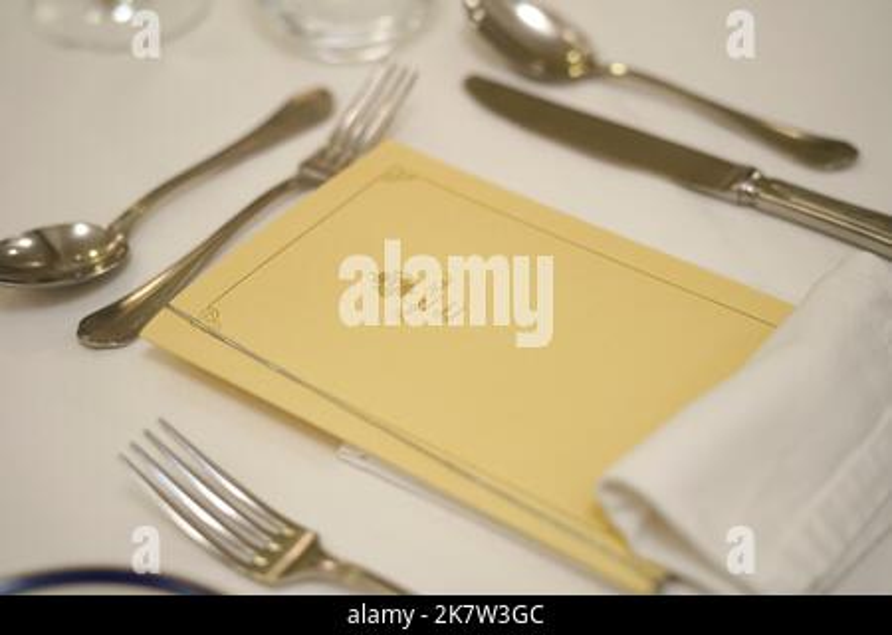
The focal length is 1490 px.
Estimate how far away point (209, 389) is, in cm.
49.7
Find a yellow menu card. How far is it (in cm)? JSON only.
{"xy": [460, 364], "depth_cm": 48.5}
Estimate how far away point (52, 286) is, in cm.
52.6
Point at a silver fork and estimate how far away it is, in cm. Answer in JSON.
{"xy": [308, 175], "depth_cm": 57.4}
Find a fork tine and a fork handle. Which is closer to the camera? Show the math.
Fork tine: pixel (230, 483), depth ~ 46.3 cm
Fork handle: pixel (169, 280), depth ~ 53.1 cm
Depths: 46.3 < 53.1
Closer: fork tine
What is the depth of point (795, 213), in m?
0.543
